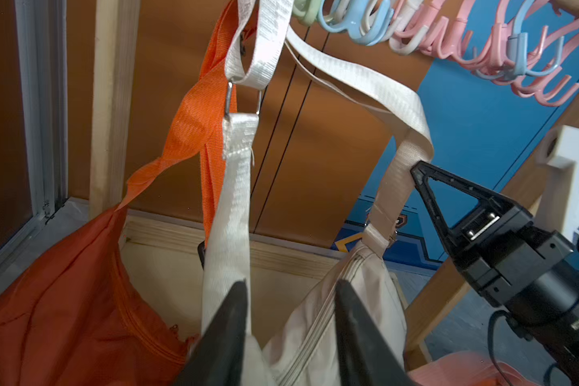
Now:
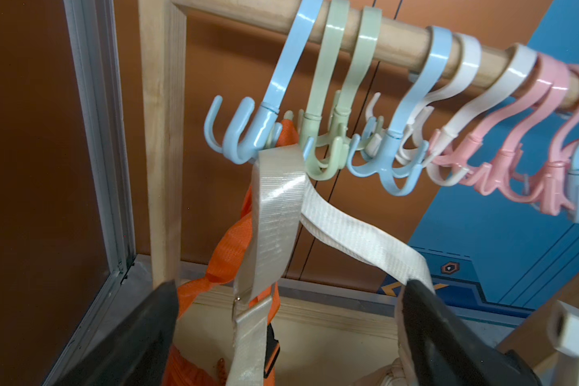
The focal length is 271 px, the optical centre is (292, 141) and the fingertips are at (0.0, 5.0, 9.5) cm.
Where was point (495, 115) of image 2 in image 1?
out of view
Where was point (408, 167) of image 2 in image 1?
[373, 30]
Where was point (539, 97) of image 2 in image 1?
out of view
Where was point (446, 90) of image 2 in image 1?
out of view
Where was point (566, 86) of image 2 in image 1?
out of view
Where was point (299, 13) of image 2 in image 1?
out of view
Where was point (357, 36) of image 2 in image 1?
out of view
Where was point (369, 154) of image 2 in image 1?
[340, 15]
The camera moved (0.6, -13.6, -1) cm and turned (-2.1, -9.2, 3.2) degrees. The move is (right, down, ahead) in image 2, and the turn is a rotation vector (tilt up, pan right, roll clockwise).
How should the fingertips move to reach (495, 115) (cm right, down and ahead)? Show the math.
Same point in image 1: out of view, so can't triangulate
Depth by eye ≈ 22.1 cm
Right of the camera = (x - centre x) * depth / focal length = (495 - 292) * 22.1 / 271 = 16.6 cm
Down from the camera = (y - centre y) * depth / focal length = (115 - 141) * 22.1 / 271 = -2.1 cm
From the fingertips = (right, down, depth) - fingertips = (16.6, -2.1, 22.1) - (0.0, 5.0, 9.5) = (16.6, -7.1, 12.6) cm
Between the fingers? no
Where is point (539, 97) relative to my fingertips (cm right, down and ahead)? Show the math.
Same point in image 1: out of view, so can't triangulate
Depth by eye ≈ 19.3 cm
Right of the camera ≈ 17.7 cm
Down from the camera ≈ -3.0 cm
From the fingertips = (right, down, depth) - fingertips = (17.7, -3.0, 19.3) - (0.0, 5.0, 9.5) = (17.7, -8.0, 9.8) cm
Between the fingers? no
